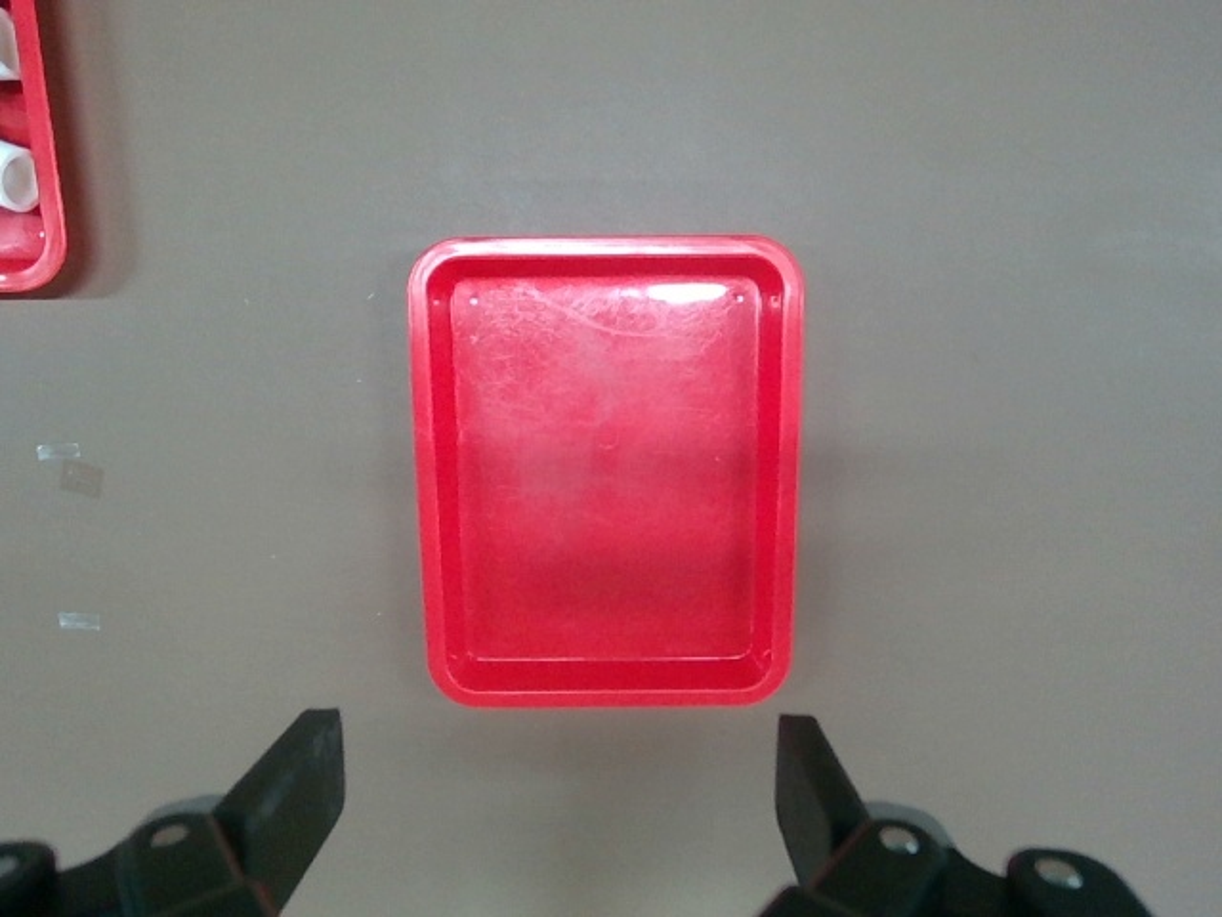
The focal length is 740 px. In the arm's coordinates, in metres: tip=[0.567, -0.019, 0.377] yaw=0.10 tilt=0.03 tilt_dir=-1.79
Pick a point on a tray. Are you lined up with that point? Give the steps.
Tray: at (602, 480)
Spot straight below the gripper: (600, 470)
Gap right in the picture ≈ 0.001 m
Gap up in the picture ≈ -0.007 m
Picture right, in the arm's axes = (cos(yaw), sin(yaw)) = (cos(0.10), sin(0.10)) = (0.995, 0.100)
Picture up, in the arm's axes = (-sin(yaw), cos(yaw)) = (-0.100, 0.995)
Move = gap right × picture right + gap up × picture up = 0.001 × (0.995, 0.100) + (-0.007) × (-0.100, 0.995) = (0.002, -0.007) m
Goal = tip + move = (0.567, -0.019) + (0.002, -0.007) = (0.569, -0.026) m
Length of the move = √(0.002² + (-0.007)²) = 0.007 m
Lined up (within 0.02 m)? 0.007 < 0.02, so yes
